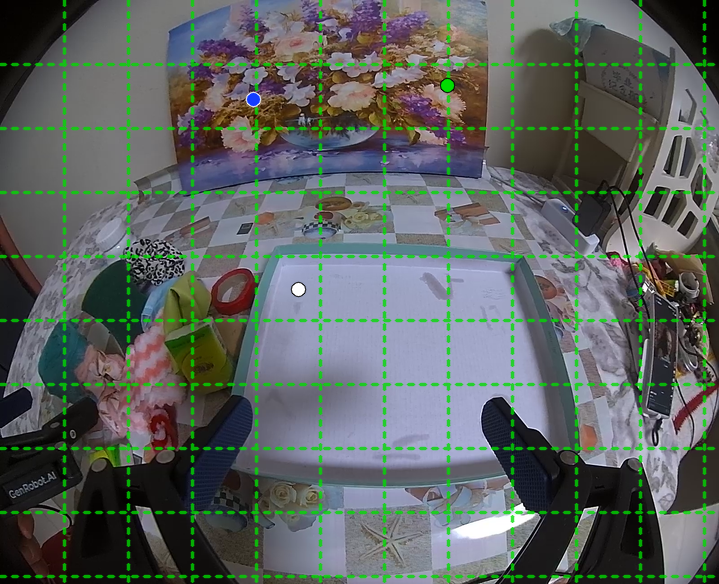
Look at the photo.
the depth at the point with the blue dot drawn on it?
Close to 33.5 cm.
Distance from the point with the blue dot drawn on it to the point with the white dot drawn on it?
Around 36.7 cm.
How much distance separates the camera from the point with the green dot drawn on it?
I'd estimate 33.0 cm.
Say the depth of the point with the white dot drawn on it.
Estimated at 29.0 cm.
